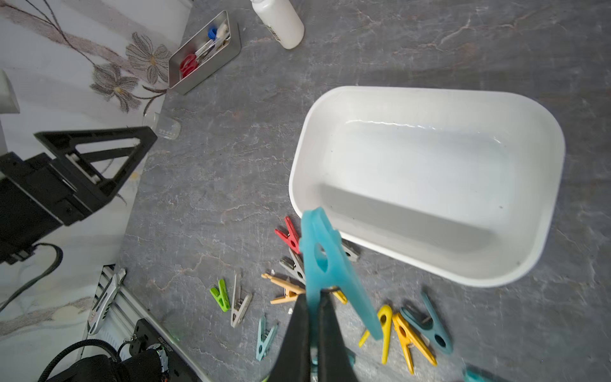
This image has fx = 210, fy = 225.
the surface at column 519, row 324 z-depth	21 cm
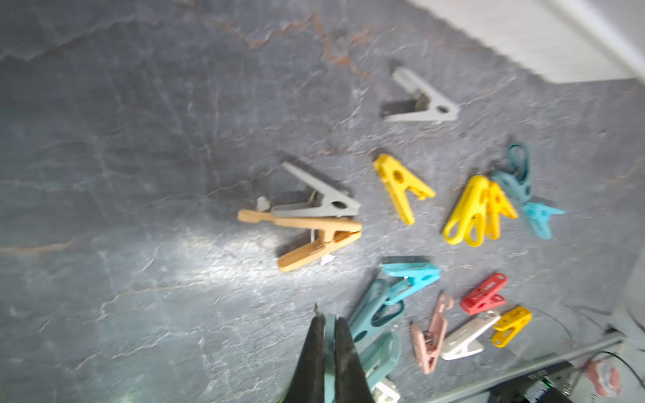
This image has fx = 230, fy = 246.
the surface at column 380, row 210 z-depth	17 cm
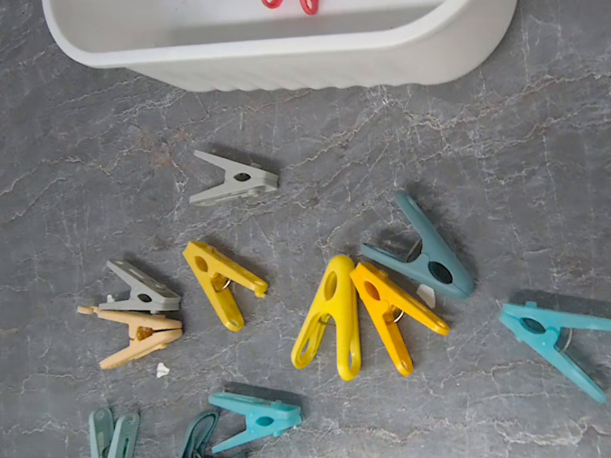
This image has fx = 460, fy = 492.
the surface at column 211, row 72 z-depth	25 cm
